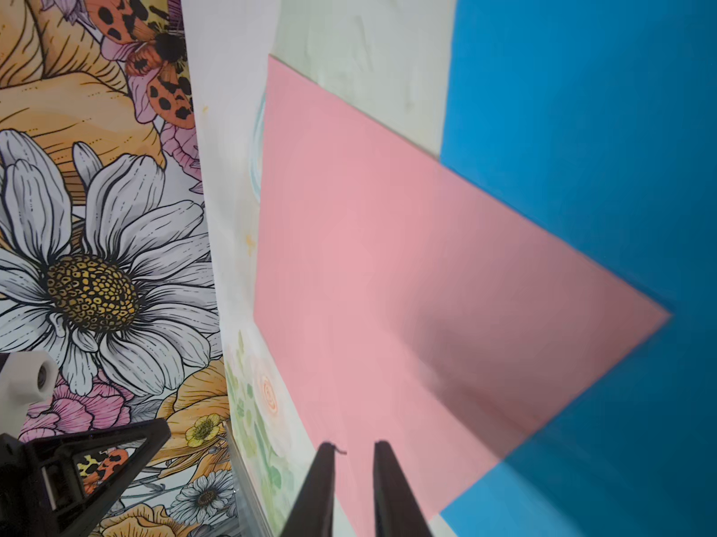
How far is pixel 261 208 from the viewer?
0.687 feet

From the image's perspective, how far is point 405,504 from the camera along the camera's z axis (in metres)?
0.07

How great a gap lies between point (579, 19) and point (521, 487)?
0.348 feet

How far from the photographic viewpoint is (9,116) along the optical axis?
284mm

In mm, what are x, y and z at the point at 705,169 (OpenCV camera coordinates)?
(57, -15, 51)

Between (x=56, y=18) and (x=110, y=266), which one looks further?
(x=110, y=266)

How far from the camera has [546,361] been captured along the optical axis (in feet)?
0.24

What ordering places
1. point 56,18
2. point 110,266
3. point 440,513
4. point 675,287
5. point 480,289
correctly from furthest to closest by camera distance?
1. point 110,266
2. point 56,18
3. point 440,513
4. point 480,289
5. point 675,287

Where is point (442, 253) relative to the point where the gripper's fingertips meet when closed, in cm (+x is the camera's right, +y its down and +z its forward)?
(2.7, -5.8, 0.1)

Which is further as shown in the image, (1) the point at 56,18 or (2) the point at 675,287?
(1) the point at 56,18

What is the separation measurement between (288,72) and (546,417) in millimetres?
168

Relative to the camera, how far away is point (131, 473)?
217 millimetres

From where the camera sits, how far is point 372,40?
10.5 cm

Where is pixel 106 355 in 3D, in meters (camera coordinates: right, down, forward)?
(-0.341, 0.110, 0.398)

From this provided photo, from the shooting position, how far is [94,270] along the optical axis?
1.183 ft

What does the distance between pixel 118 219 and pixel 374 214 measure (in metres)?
0.38

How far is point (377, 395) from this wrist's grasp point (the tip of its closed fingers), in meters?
0.04

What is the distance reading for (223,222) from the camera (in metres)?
0.30

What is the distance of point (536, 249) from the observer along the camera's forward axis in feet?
0.24

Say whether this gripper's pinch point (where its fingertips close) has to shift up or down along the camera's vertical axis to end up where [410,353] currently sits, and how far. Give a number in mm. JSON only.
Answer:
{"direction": "up", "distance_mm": 24}

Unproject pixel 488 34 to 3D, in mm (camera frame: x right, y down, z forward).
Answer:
(31, -52, 74)

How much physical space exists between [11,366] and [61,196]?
0.585ft

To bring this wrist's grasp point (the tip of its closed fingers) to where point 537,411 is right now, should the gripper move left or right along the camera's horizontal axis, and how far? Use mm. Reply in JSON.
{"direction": "right", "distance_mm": 47}

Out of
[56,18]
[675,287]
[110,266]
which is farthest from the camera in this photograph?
[110,266]

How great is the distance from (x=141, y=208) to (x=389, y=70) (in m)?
0.38

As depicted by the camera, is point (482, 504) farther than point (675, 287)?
Yes

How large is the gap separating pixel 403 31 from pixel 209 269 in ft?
1.38
